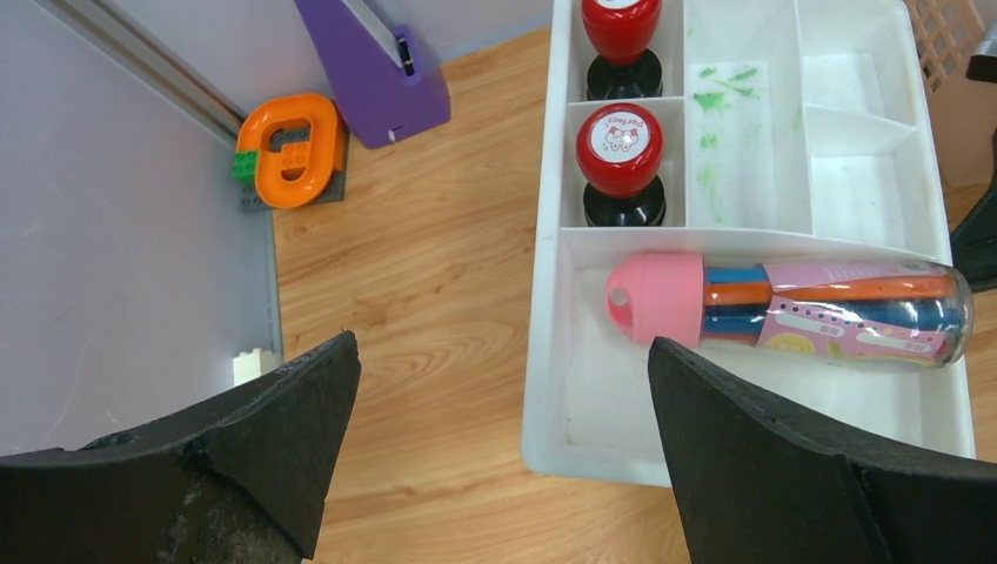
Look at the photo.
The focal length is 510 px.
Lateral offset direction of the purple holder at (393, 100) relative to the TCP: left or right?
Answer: left
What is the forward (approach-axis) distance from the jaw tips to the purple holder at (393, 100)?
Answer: 39.4 cm
